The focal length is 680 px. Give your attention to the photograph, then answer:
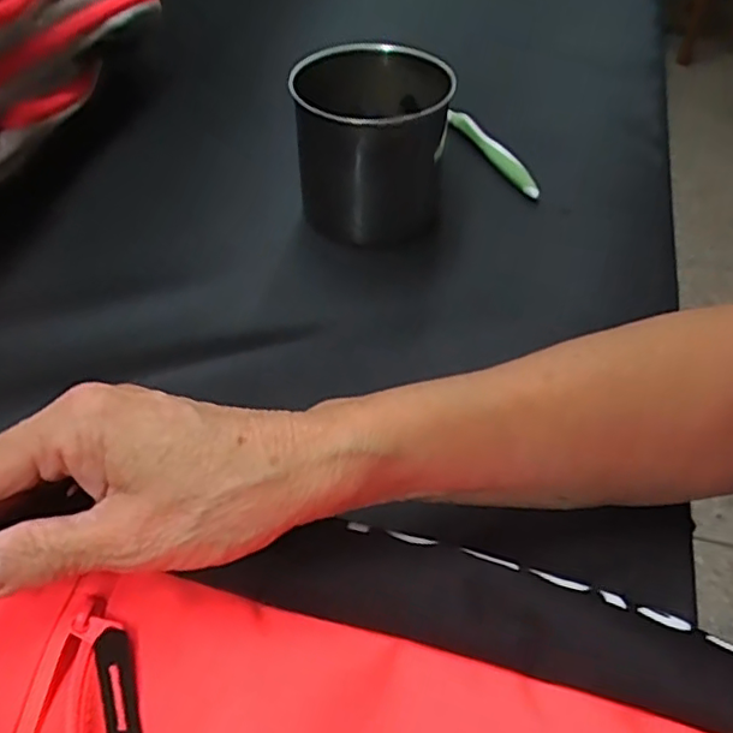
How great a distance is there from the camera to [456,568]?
26.4 centimetres

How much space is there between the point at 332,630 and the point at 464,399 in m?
0.099

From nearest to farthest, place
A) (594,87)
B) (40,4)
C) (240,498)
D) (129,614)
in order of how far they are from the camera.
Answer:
(240,498) → (129,614) → (40,4) → (594,87)

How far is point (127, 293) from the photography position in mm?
425

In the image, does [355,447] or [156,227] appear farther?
[156,227]

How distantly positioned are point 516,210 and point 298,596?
0.349 metres

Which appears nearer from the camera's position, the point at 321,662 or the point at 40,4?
the point at 321,662

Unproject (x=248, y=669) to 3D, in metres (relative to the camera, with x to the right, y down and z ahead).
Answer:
(-0.042, 0.108, 0.243)

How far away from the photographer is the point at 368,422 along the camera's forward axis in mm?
242

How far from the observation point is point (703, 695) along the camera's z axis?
244 mm

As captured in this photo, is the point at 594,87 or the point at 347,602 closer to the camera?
the point at 347,602

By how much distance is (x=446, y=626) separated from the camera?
0.835 feet

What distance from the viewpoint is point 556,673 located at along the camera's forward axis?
248mm

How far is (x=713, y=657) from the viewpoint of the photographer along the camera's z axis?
259 millimetres

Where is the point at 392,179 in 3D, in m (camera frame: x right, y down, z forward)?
(0.017, -0.121, 0.442)

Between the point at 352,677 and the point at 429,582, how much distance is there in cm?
4.4

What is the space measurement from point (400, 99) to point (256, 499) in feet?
1.150

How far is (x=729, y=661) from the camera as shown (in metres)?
0.260

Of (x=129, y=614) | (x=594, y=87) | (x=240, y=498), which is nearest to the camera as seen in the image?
(x=240, y=498)

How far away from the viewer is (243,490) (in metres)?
0.221

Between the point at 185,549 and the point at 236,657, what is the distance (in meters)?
0.052

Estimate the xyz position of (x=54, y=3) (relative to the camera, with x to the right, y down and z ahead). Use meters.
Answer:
(-0.210, -0.244, 0.459)

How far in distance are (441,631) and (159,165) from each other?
35.6 centimetres
